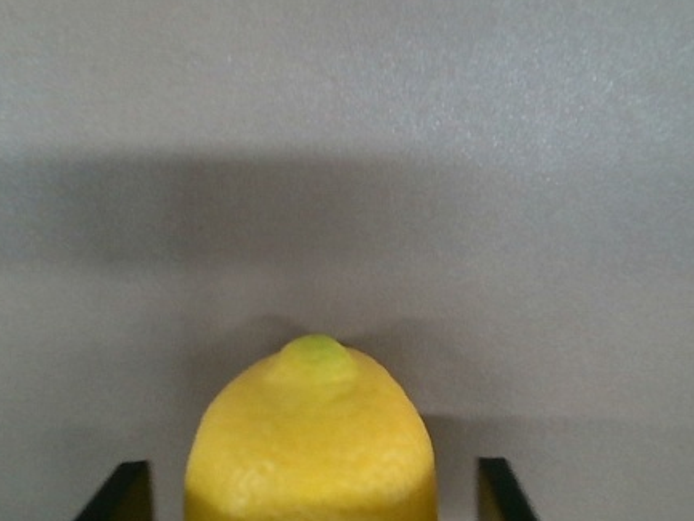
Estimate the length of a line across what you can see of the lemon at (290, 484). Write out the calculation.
Actual span ≈ 5.6 cm
Edges: (185, 484), (435, 484)
Span in the image = 435 - 185 = 250 px
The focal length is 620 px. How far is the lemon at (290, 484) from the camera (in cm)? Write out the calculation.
Distance from the camera = focal length · actual span / span in the image = 620 · 5.6 / 250 = 13.9 cm
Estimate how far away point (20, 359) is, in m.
0.172
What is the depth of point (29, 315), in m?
0.170
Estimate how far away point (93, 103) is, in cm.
16.1
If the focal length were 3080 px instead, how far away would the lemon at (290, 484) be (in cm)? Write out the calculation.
Distance from the camera = focal length · actual span / span in the image = 3080 · 5.6 / 250 = 69.0 cm
